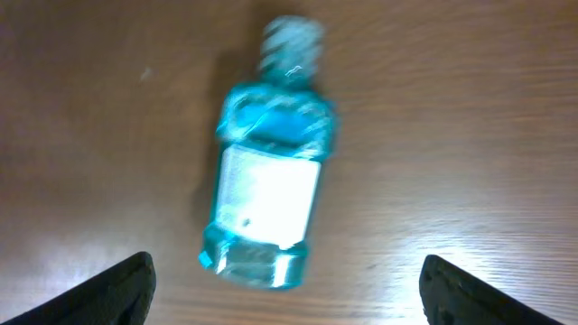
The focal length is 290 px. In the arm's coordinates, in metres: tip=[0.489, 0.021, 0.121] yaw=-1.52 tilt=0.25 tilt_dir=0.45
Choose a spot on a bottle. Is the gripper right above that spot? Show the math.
Bottle: pixel (275, 129)
Going straight down, the gripper lands at: (301, 188)
Offset right in the picture ≈ -0.016 m
Offset up in the picture ≈ 0.037 m
Picture right, in the arm's axes = (cos(yaw), sin(yaw)) = (cos(-1.52), sin(-1.52)) = (0.051, -0.999)
Picture up, in the arm's axes = (-sin(yaw), cos(yaw)) = (0.999, 0.051)
Move = offset right × picture right + offset up × picture up = -0.016 × (0.051, -0.999) + 0.037 × (0.999, 0.051) = (0.036, 0.018) m
New position = tip + move = (0.489, 0.021) + (0.036, 0.018) = (0.525, 0.039) m
Distance to move = √(0.036² + 0.018²) = 0.040 m
Lined up (within 0.02 m)? 0.040 ≥ 0.02, so no
